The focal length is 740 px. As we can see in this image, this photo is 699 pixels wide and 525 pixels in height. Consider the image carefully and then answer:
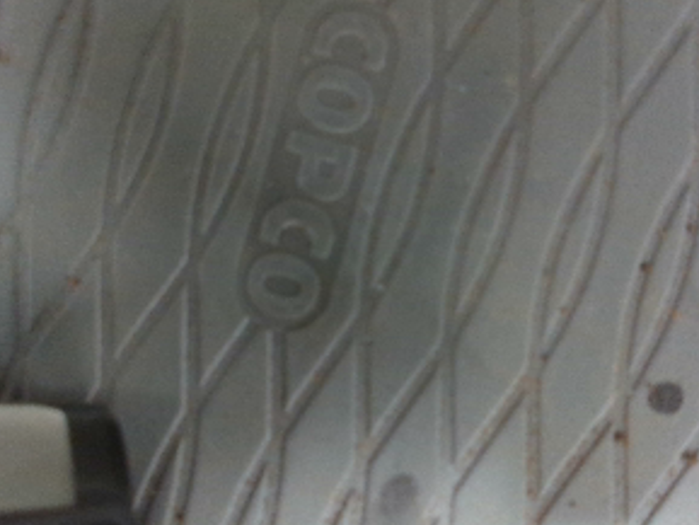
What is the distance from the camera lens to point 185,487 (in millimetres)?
83

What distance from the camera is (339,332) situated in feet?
0.269

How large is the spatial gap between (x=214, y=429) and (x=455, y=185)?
38 mm

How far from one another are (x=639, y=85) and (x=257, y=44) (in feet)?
0.137

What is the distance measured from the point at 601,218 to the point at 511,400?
22 mm

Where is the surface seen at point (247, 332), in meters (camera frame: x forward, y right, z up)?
(0.082, -0.011, -0.008)

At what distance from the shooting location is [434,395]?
0.268 ft

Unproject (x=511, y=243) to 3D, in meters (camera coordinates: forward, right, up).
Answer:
(0.081, 0.018, 0.002)

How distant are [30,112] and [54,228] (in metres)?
0.013

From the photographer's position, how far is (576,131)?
8.0 cm

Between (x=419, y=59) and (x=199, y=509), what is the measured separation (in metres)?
0.055

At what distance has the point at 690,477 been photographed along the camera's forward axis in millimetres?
81

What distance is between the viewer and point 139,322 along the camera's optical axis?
8.2cm

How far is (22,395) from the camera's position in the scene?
0.083 metres

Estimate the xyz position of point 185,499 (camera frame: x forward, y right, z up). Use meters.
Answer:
(0.083, -0.018, -0.026)

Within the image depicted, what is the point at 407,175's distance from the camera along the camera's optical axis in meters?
0.081

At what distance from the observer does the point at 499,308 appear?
81mm
